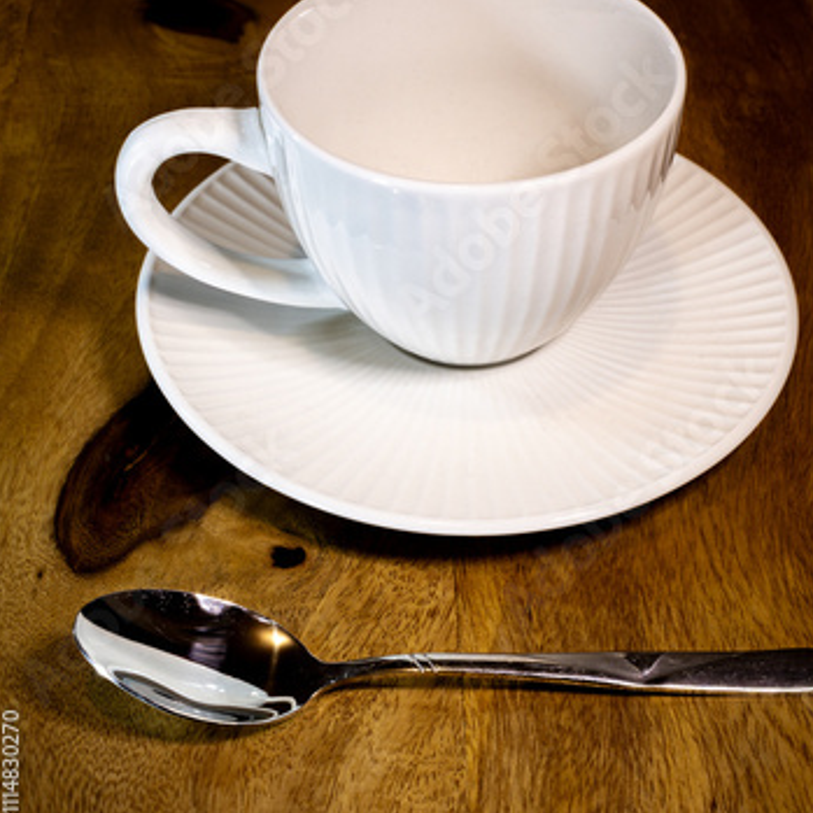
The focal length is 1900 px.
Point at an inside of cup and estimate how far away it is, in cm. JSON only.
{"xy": [469, 68], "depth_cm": 42.0}
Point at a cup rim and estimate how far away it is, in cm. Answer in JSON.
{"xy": [499, 185], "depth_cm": 34.0}
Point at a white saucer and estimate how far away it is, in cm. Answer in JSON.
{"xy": [483, 420], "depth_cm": 37.7}
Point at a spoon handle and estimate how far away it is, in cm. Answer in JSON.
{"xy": [634, 672], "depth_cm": 34.2}
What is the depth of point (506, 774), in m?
0.334
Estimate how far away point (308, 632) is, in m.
0.355
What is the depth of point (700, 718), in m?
0.341
